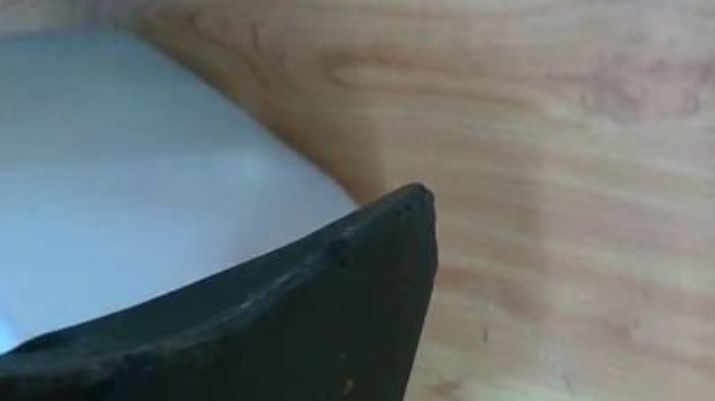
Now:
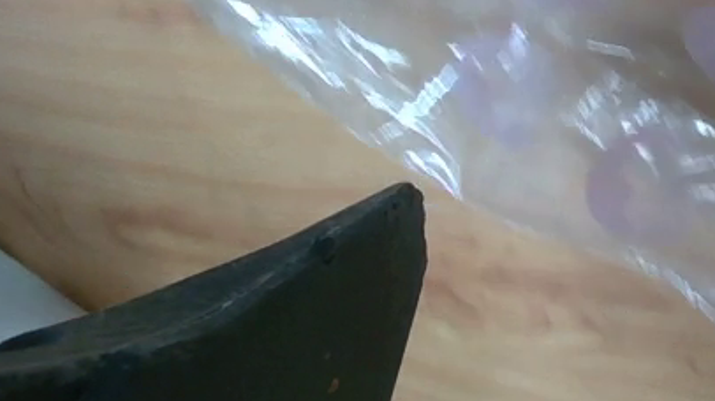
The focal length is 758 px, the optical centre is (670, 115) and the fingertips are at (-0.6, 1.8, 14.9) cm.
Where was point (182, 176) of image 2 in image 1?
[400, 13]
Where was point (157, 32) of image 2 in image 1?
out of view
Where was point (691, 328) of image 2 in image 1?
out of view
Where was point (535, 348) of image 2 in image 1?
[683, 130]
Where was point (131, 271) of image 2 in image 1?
[336, 108]
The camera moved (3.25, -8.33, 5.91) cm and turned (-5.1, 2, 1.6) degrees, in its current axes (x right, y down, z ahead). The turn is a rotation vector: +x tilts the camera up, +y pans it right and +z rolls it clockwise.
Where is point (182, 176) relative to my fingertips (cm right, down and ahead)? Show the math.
Same point in image 1: (400, 13)
Lens distortion: small
Corrected for the turn = (400, 13) rotated by (5.1, -2, -1.6) degrees = (361, -50)
Shift in y = -50 - 176 = -226 px
Pixels from centre = -50 - 115 = -165 px
Depth = (focal length * move down - pixels from centre * move ahead) / shift = (758 * (-8.33) - (-165) * 5.91) / (-226) = (-6314.14 - (-975.15)) / (-226) = -5338.99 / (-226) = 23.6 cm
Right of the camera ~ -15.4 cm
Down from the camera ~ 1.9 cm
Offset = (right, down, depth) - fingertips = (-15.4, 1.9, 23.6) - (-0.6, 1.8, 14.9) = (-14.8, 0.1, 8.7) cm
If I closed now, would that point be between the fingertips? no
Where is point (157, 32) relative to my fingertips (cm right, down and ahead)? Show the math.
Same point in image 1: out of view, so can't triangulate
Depth ~ 21.2 cm
Right of the camera ~ -14.5 cm
Down from the camera ~ -2.3 cm
Offset = (right, down, depth) - fingertips = (-14.5, -2.3, 21.2) - (-0.6, 1.8, 14.9) = (-13.9, -4.1, 6.3) cm
If I closed now, would that point be between the fingertips? no
